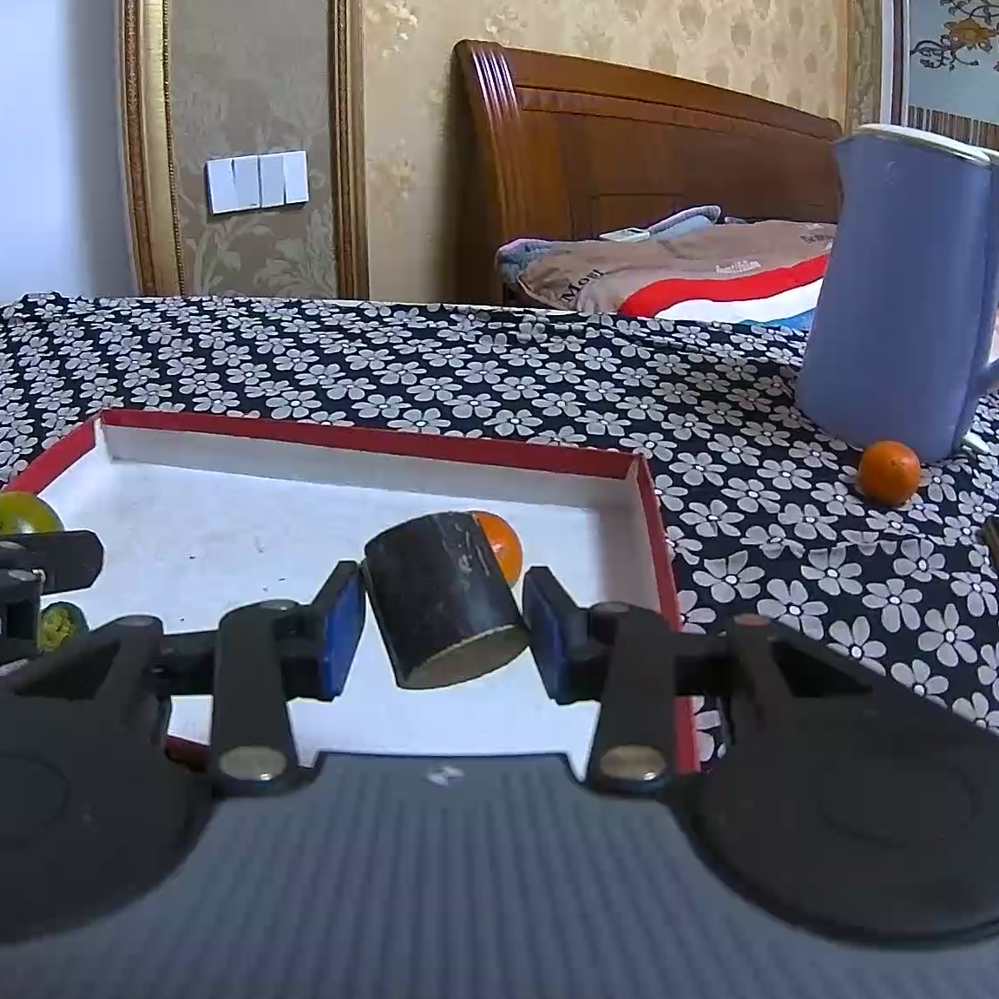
(1) Were the small orange seen at (888, 471) and the dark cylinder seen at (450, 621) swapped, would the camera then see the dark cylinder seen at (450, 621) to the left or right of the small orange seen at (888, 471)?
Solution: right
(2) Should a gripper that must stay clear of the dark cylinder seen at (450, 621) avoid moving left from the blue jug, as seen by the camera?
Solution: yes
(3) After a top-bottom mirror of this image, would the small orange seen at (888, 471) sit in the right or left half?
Solution: right
